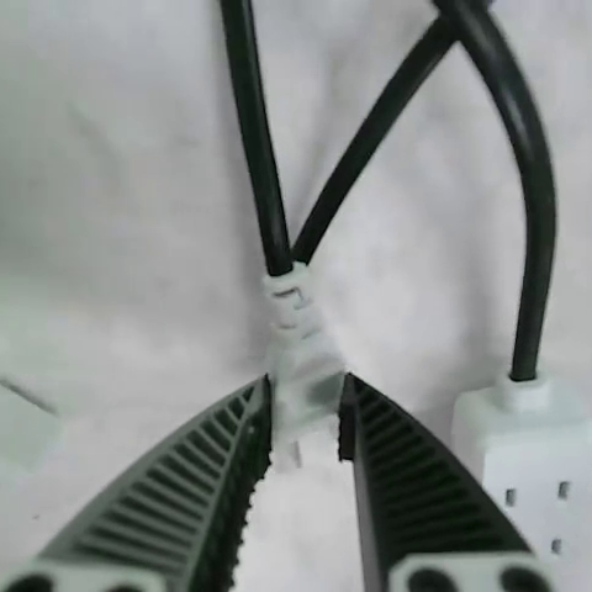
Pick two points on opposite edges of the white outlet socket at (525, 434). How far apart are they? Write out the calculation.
Actual size ≈ 3.5 cm
Endpoints: (487, 388), (582, 504)
Size in pixels = sqrt((582 - 487)^2 + (504 - 388)^2) = 150 px
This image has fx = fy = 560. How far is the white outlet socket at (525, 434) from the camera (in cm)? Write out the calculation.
Distance from the camera = focal length * actual size / size in pixels = 560 * 3.5 / 150 = 13.1 cm
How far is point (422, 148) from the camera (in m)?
0.114
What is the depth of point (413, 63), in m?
0.098
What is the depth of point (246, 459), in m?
0.105
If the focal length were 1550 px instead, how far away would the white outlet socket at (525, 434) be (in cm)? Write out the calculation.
Distance from the camera = focal length * actual size / size in pixels = 1550 * 3.5 / 150 = 36.2 cm
